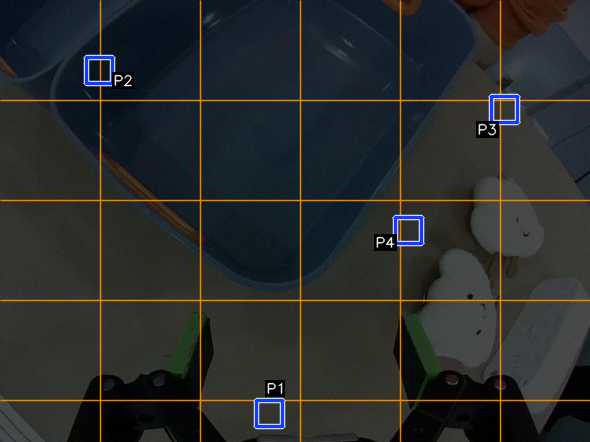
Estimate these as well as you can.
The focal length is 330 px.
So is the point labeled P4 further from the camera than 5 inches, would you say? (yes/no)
Yes.
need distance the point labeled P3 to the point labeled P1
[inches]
Close to 15.6 inches.
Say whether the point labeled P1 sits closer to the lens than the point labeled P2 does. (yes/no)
No.
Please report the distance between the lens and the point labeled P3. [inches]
Looks like 12.5 inches.
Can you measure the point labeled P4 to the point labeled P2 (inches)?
Roughly 10.7 inches.
